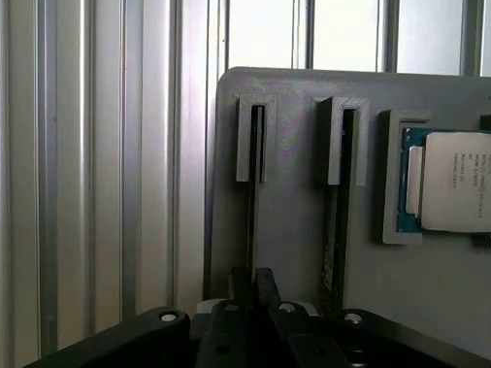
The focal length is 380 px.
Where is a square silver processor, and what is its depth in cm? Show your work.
Position in the image: (467, 165)
Endpoints: (463, 232), (470, 132)
Size in the image = sqrt((470 - 463)^2 + (232 - 132)^2) = 100 px
Real size: about 4.2 cm
Depth = focal length * real size / size in the image = 380 * 4.2 / 100 = 16.0 cm
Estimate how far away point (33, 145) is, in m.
0.181
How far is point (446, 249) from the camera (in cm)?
17.4
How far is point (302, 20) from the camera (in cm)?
18.0
